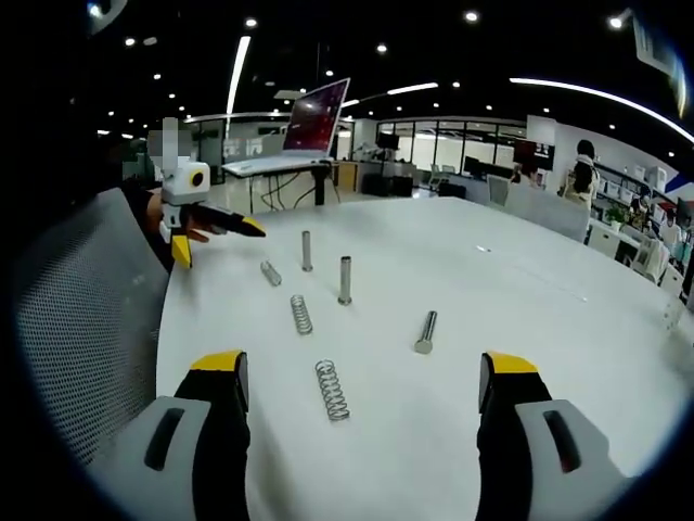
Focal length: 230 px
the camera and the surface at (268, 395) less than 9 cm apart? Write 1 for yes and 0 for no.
0
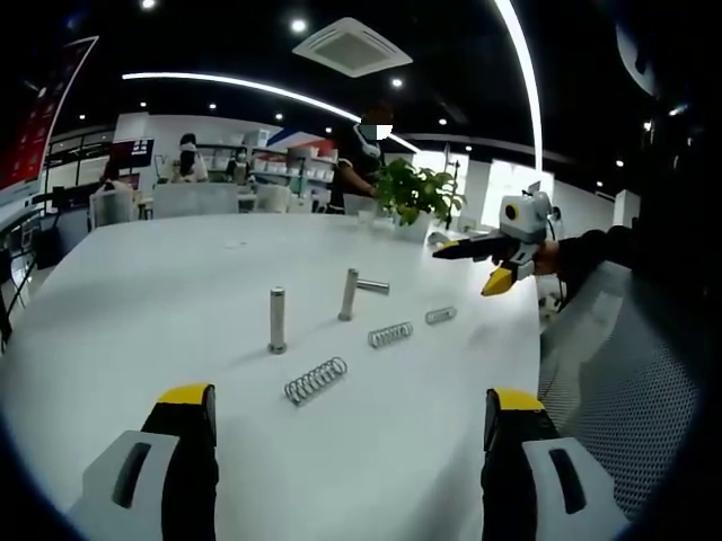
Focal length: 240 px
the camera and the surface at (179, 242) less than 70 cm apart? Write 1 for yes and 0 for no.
1
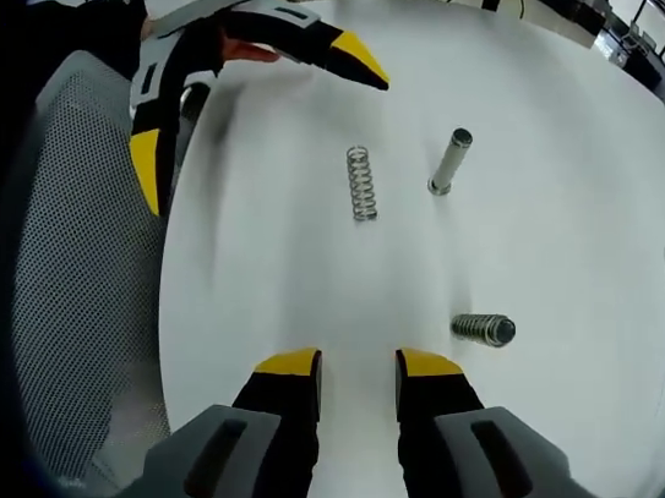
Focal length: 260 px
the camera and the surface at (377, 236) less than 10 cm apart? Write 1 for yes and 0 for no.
0
